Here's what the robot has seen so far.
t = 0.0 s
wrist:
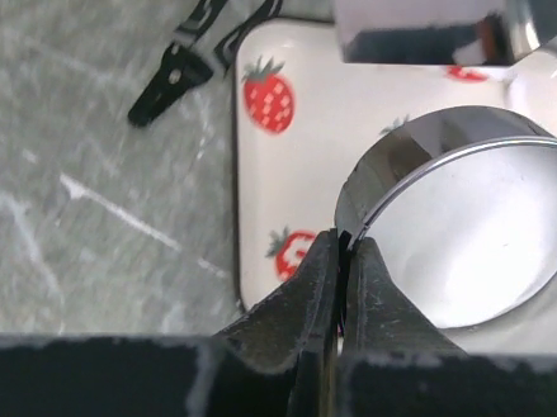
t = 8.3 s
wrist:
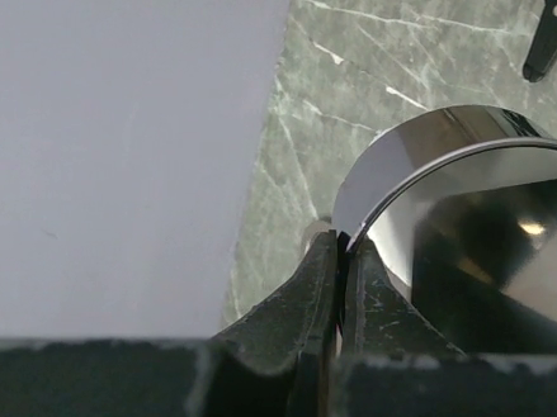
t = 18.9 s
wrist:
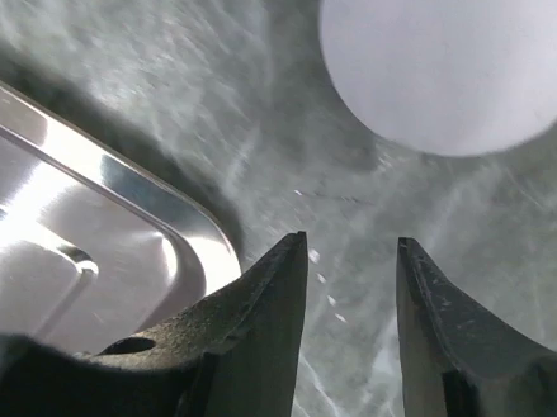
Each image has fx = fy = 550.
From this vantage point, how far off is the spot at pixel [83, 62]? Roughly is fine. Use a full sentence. The distance from the camera to the spot at pixel [83, 62] is 155mm.
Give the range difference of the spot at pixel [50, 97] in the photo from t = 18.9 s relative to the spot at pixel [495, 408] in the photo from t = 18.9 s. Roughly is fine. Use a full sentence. The spot at pixel [50, 97] in the photo from t = 18.9 s is more remote from the camera than the spot at pixel [495, 408] in the photo from t = 18.9 s by 119mm.
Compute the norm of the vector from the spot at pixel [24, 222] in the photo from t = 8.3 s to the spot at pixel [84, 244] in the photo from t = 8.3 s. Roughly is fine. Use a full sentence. A string stretched from the spot at pixel [24, 222] in the photo from t = 8.3 s to the spot at pixel [84, 244] in the photo from t = 8.3 s would measure 65mm.
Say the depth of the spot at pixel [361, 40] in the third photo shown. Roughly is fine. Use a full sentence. The spot at pixel [361, 40] in the third photo shown sits 141mm from the camera.
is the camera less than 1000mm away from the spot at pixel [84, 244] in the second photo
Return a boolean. true
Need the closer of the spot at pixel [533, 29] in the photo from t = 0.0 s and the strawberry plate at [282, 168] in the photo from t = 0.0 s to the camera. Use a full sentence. Weighing the spot at pixel [533, 29] in the photo from t = 0.0 s against the strawberry plate at [282, 168] in the photo from t = 0.0 s for camera distance, the nearer is the spot at pixel [533, 29] in the photo from t = 0.0 s.
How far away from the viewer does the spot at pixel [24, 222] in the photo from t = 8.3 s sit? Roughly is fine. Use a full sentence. From where the picture was taken, the spot at pixel [24, 222] in the photo from t = 8.3 s is about 556mm away.
